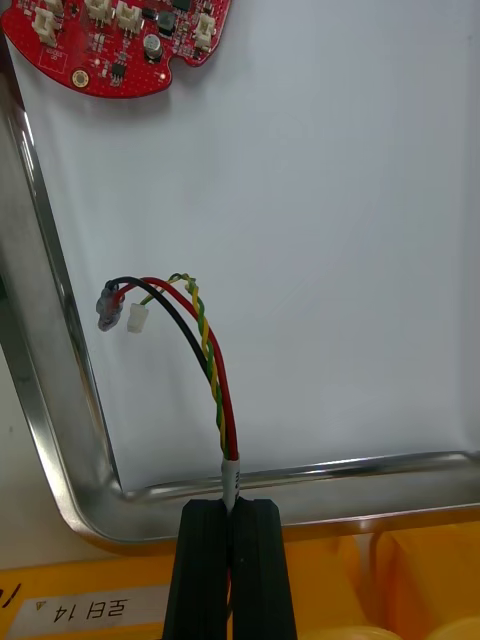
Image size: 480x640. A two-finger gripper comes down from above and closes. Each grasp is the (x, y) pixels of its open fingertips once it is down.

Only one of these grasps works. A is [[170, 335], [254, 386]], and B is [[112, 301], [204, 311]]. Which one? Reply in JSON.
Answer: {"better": "A", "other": "finger_hits_object"}

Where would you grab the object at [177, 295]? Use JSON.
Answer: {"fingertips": [[69, 297], [246, 316]]}

